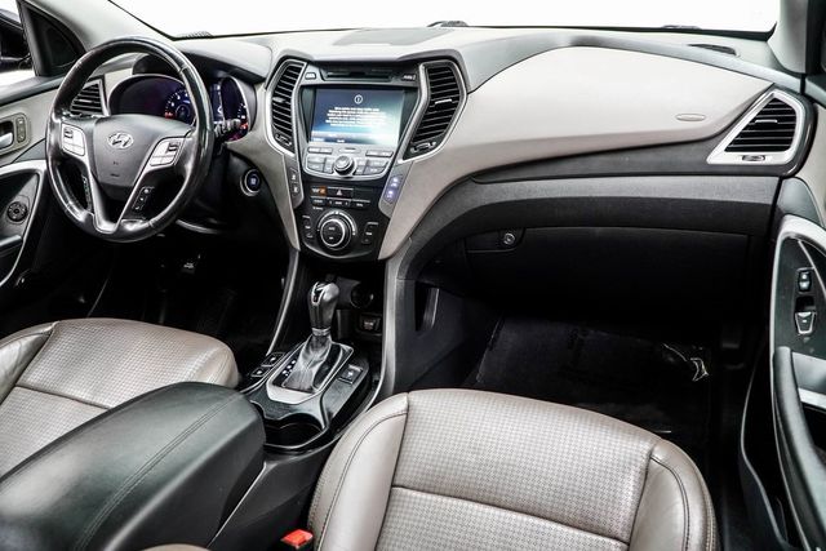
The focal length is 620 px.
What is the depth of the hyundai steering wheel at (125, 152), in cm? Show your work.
Edges: (130, 37), (130, 242)
Actual size ≈ 38.1 cm
Size in the image = 242 − 37 = 205 px
Depth = focal length × actual size ÷ size in the image = 620 × 38.1 ÷ 205 = 115.2 cm
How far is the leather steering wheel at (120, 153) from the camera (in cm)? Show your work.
Edges: (130, 37), (130, 242)
Actual size ≈ 38.1 cm
Size in the image = 242 − 37 = 205 px
Depth = focal length × actual size ÷ size in the image = 620 × 38.1 ÷ 205 = 115.2 cm
